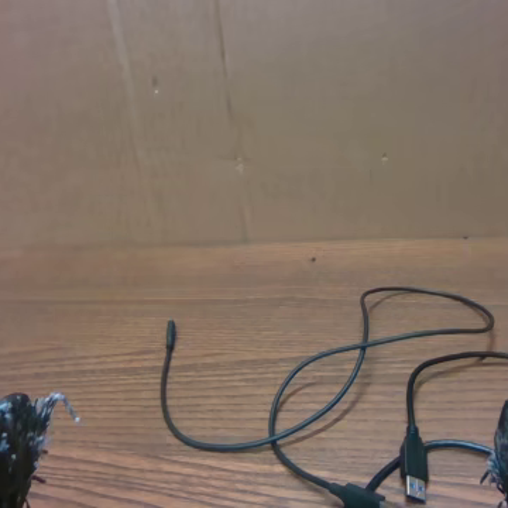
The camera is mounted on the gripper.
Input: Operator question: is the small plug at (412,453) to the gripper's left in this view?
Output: no
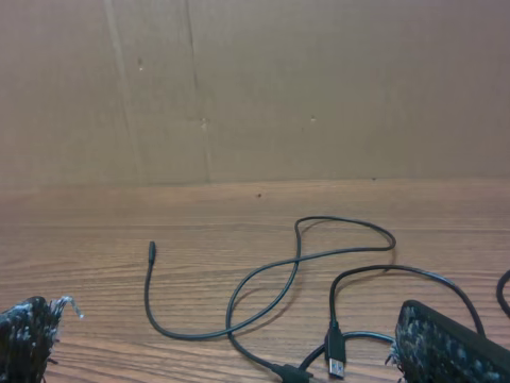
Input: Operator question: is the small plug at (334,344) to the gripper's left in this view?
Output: no
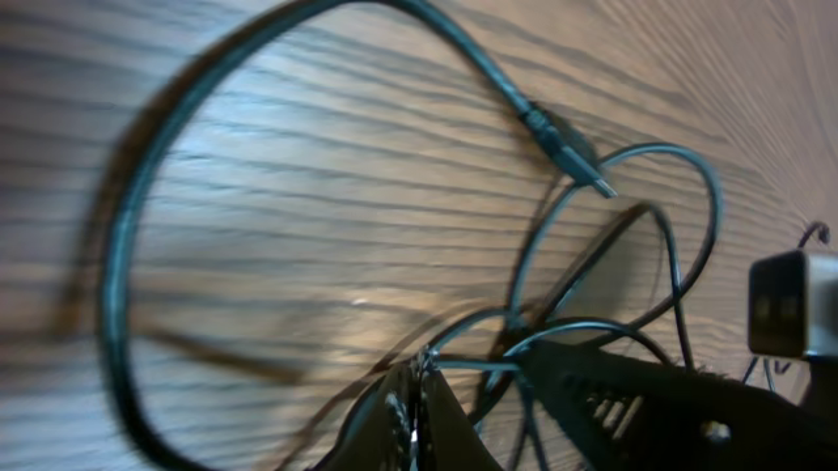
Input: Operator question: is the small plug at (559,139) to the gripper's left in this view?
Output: no
